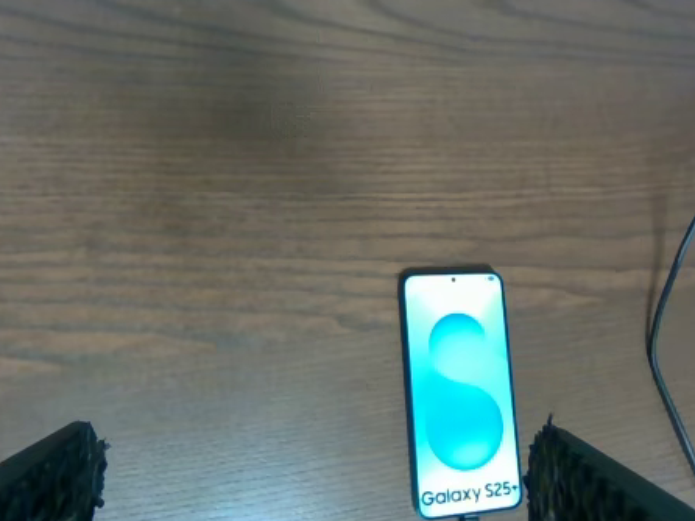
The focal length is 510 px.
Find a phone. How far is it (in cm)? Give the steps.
Pixel: (452, 309)
Edges: (450, 269), (468, 513)
Size in pixels = √((468 − 450)² + (513 − 269)²) = 245 px
True size ≈ 15.7 cm
Depth = focal length × true size ÷ size in pixels = 510 × 15.7 ÷ 245 = 32.7 cm
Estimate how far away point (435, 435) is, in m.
0.324
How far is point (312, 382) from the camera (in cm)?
31.9
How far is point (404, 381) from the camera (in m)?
0.333
